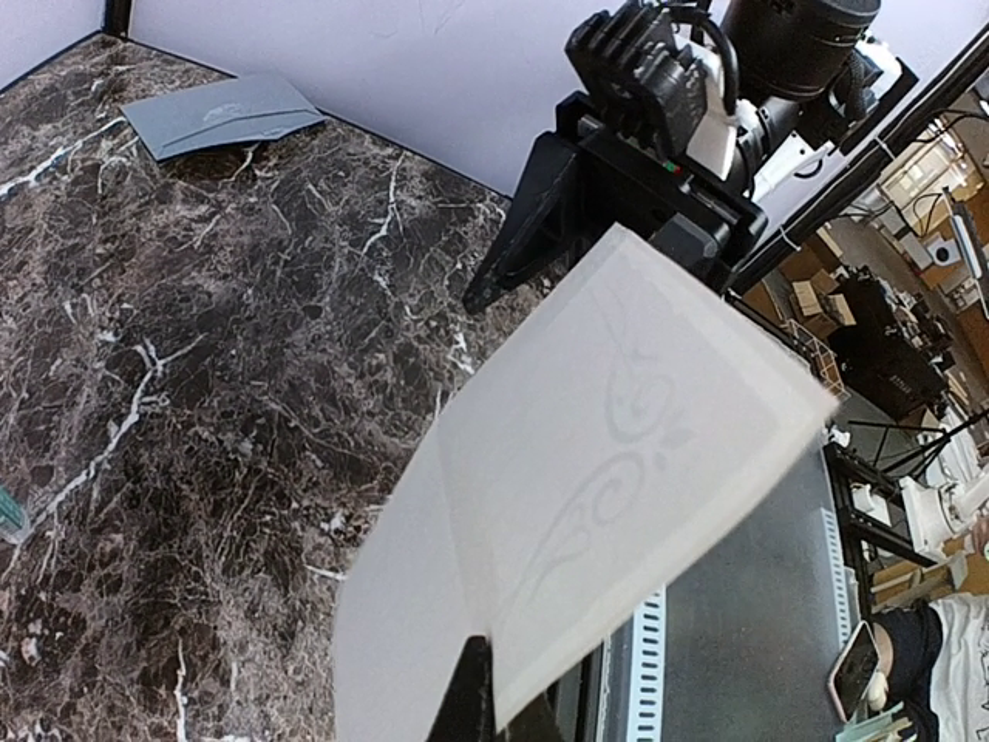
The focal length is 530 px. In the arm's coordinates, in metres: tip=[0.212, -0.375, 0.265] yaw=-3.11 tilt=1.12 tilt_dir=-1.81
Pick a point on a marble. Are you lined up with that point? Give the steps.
Marble: pixel (238, 339)
Spot straight below the gripper: (301, 682)
Offset right in the picture ≈ -0.084 m
Offset up in the picture ≈ 0.234 m
Picture right, in the arm's axes = (cos(yaw), sin(yaw)) = (cos(-3.11), sin(-3.11)) = (-1.000, -0.032)
Picture up, in the arm's axes = (-sin(yaw), cos(yaw)) = (0.032, -1.000)
Move = offset right × picture right + offset up × picture up = -0.084 × (-1.000, -0.032) + 0.234 × (0.032, -1.000) = (0.091, -0.231) m
New position = tip + move = (0.212, -0.375) + (0.091, -0.231) = (0.303, -0.606) m
Distance to move = √(0.091² + (-0.231)²) = 0.248 m
Lined up (within 0.02 m)? 0.248 ≥ 0.02, so no
